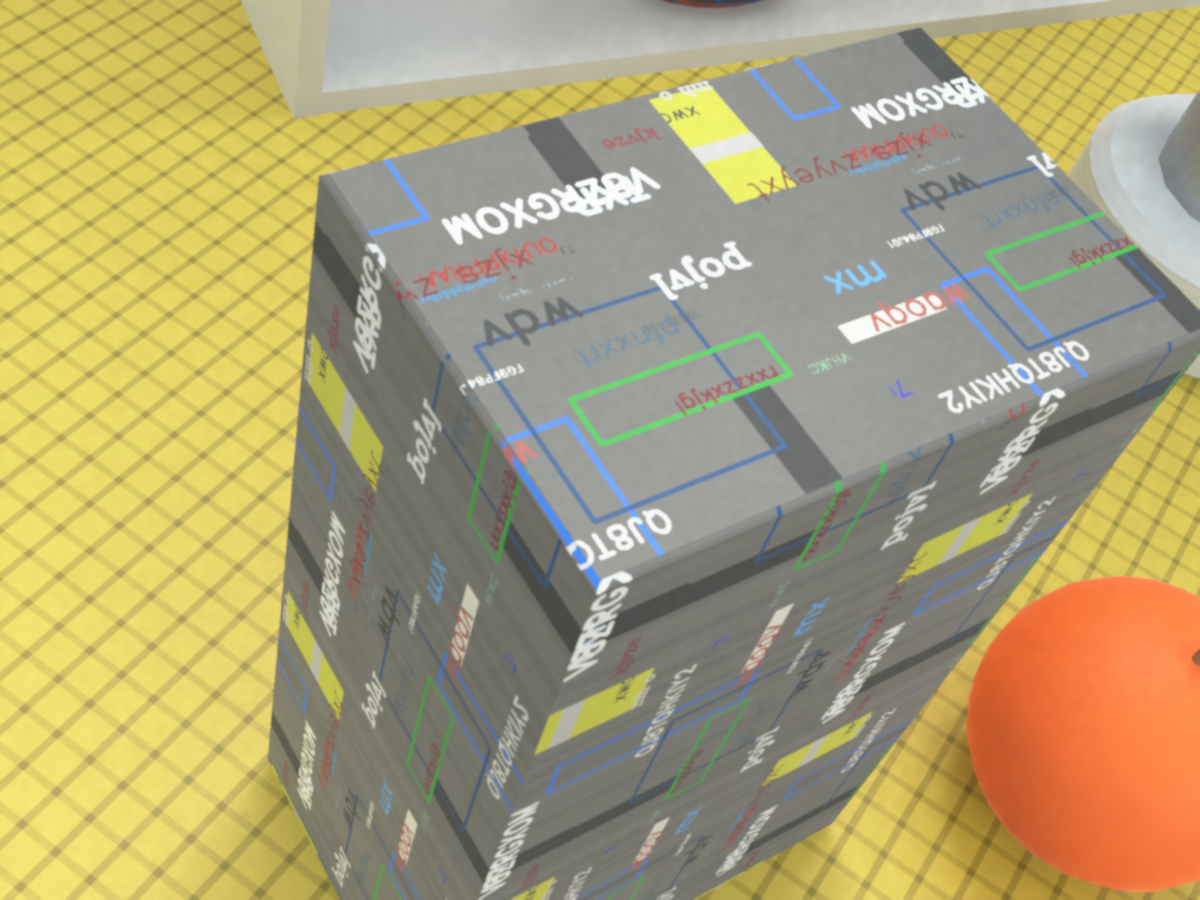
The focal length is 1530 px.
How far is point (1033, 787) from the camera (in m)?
0.286
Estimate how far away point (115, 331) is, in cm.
34.9
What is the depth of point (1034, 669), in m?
0.290
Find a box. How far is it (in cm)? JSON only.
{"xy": [680, 467], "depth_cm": 16.0}
